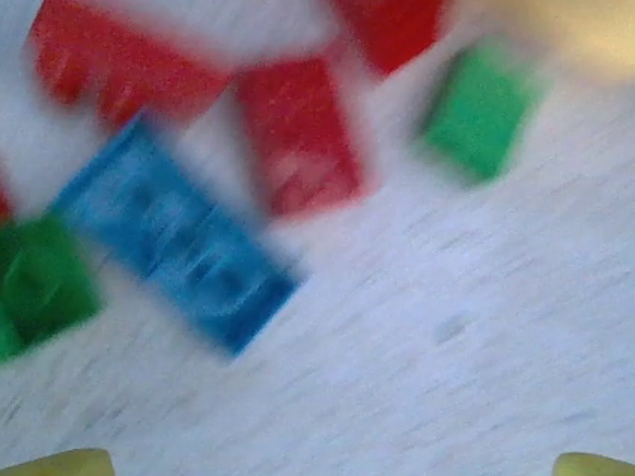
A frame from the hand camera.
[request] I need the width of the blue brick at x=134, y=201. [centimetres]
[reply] 2.9 centimetres
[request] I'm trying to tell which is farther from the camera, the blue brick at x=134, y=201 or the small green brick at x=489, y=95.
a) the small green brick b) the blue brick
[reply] a
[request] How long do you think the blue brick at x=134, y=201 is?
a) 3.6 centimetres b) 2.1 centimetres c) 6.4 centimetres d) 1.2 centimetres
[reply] c
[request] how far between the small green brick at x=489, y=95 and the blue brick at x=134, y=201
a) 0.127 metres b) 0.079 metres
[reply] a
